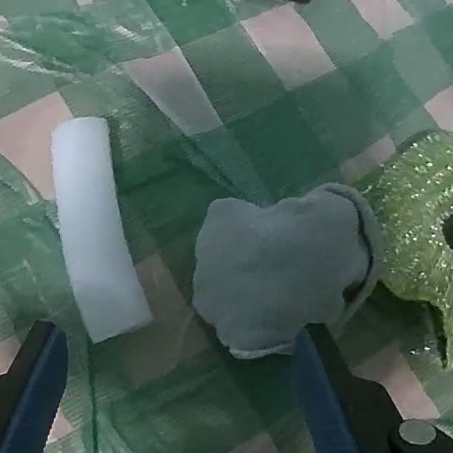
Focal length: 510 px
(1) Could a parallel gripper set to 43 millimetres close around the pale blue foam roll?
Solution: Yes
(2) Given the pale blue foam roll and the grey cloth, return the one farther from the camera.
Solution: The pale blue foam roll
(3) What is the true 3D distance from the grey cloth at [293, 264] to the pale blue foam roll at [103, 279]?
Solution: About 57 millimetres
